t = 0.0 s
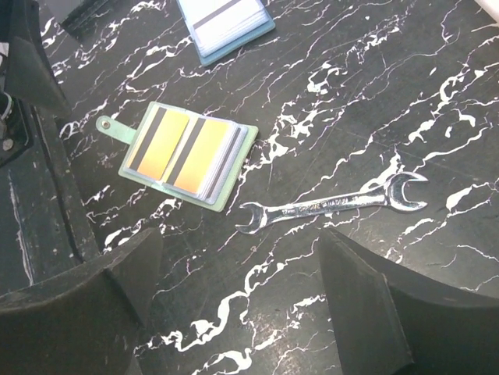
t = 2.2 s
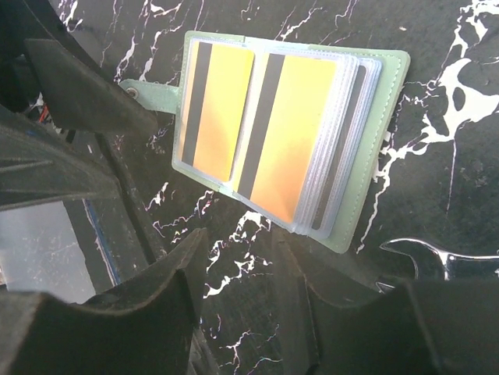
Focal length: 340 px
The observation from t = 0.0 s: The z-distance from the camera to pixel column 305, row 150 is 36 centimetres.
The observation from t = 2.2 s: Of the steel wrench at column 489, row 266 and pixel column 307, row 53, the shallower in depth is the steel wrench at column 489, row 266.
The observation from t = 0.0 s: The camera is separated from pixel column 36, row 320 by 7 centimetres.
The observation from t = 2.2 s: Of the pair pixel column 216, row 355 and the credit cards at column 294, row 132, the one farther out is pixel column 216, row 355.
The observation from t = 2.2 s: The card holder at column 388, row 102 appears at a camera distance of 16 centimetres.
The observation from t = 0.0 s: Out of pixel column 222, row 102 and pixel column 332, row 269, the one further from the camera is pixel column 222, row 102.
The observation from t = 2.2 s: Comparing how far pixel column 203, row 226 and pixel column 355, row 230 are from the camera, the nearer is pixel column 355, row 230.
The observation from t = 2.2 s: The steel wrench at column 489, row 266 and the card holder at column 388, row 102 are 8 centimetres apart.
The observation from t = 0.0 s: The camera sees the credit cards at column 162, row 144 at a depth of 40 centimetres.
